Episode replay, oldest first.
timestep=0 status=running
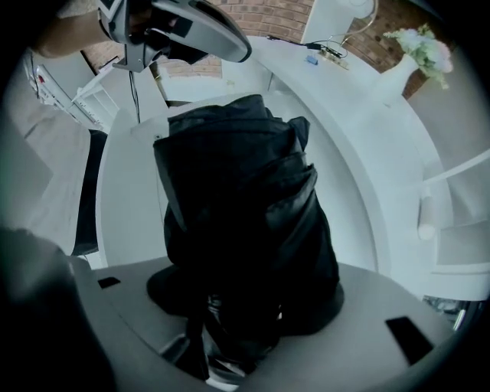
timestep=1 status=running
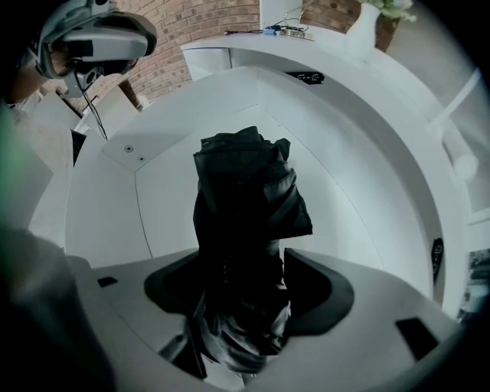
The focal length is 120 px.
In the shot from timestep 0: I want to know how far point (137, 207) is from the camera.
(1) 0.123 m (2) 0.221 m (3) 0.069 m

(1)

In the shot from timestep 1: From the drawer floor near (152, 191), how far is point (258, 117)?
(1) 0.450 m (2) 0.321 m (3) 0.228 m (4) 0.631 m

(3)

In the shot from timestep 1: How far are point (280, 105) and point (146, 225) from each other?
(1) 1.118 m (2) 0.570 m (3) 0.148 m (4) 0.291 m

(4)

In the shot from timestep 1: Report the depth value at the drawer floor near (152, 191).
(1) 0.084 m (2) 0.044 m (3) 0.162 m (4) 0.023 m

(3)

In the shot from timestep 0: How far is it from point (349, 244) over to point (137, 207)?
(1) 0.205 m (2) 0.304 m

(2)

